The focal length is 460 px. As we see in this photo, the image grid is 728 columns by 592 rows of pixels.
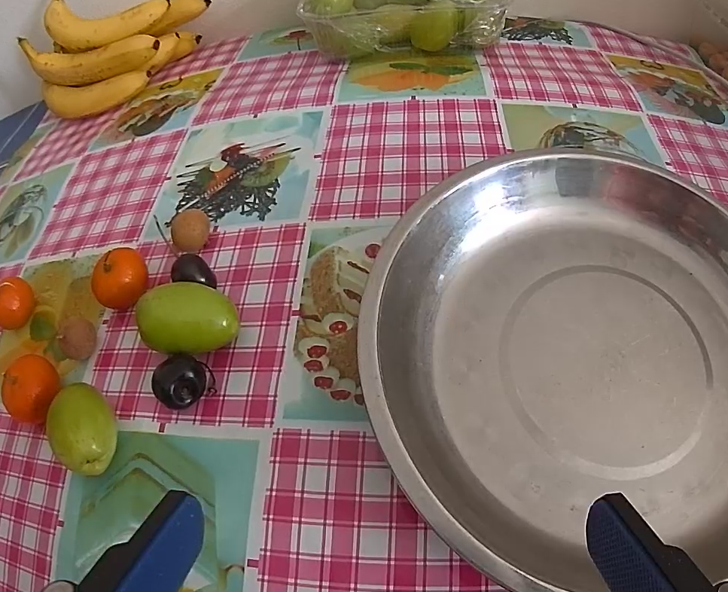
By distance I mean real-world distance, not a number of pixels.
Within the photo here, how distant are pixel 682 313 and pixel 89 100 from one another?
22.45 inches

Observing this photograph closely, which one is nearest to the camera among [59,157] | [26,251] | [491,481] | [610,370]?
[491,481]

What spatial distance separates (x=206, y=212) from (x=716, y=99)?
0.458 m

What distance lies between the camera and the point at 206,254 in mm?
274

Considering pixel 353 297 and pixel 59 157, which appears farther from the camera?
pixel 59 157

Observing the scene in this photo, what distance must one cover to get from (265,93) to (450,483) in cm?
34.3

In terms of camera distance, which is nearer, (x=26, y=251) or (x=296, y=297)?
(x=296, y=297)

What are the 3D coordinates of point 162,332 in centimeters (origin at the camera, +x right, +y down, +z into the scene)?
(-9.8, 1.5, 21.0)

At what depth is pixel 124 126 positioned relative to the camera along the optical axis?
0.392 m

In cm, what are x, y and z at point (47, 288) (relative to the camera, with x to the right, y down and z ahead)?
(-23.6, -1.4, 28.8)

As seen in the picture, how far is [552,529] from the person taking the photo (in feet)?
0.524

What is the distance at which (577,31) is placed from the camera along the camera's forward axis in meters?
0.400

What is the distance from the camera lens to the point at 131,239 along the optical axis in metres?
0.296

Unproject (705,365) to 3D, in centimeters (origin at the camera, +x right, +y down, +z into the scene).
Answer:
(17.4, 3.0, 18.8)

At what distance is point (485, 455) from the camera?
0.600 feet

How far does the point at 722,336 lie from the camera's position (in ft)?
0.636

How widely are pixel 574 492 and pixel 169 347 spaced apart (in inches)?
7.87

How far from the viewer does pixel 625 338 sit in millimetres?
205

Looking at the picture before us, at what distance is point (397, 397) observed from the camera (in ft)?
0.583

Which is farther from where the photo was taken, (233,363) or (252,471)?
(233,363)

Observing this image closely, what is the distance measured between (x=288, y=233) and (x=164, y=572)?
0.216 m

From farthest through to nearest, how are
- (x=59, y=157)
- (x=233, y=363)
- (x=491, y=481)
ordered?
(x=59, y=157), (x=233, y=363), (x=491, y=481)
